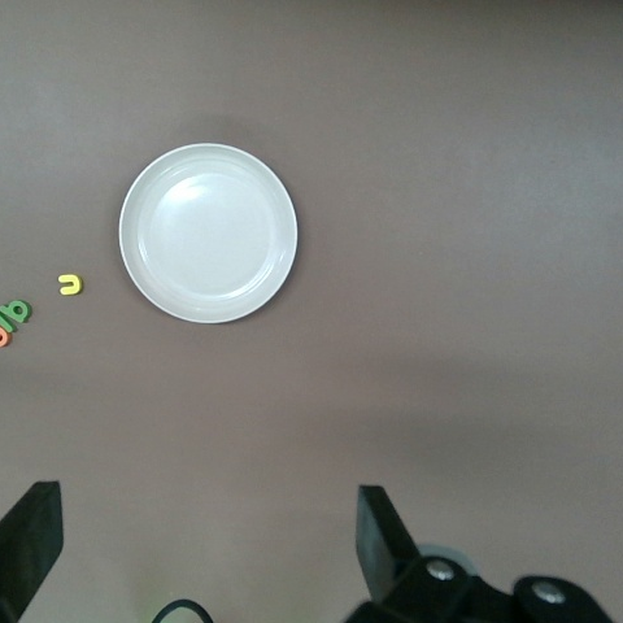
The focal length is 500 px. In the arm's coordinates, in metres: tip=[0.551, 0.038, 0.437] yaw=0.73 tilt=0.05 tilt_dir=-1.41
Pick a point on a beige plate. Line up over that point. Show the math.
Beige plate: pixel (209, 232)
Going straight down, the gripper lands at: (244, 307)
Offset right in the picture ≈ -0.039 m
Offset up in the picture ≈ 0.086 m
Picture right, in the arm's axes = (cos(yaw), sin(yaw)) = (cos(0.73), sin(0.73)) = (0.745, 0.667)
Picture up, in the arm's axes = (-sin(yaw), cos(yaw)) = (-0.667, 0.745)
Move = offset right · picture right + offset up · picture up = -0.039 · (0.745, 0.667) + 0.086 · (-0.667, 0.745) = (-0.086, 0.038) m
Target = tip + move = (0.551, 0.038) + (-0.086, 0.038) = (0.465, 0.076) m
Distance to move = √((-0.086)² + 0.038²) = 0.094 m
Lined up before moving (within 0.02 m)? 0.094 ≥ 0.02, so no
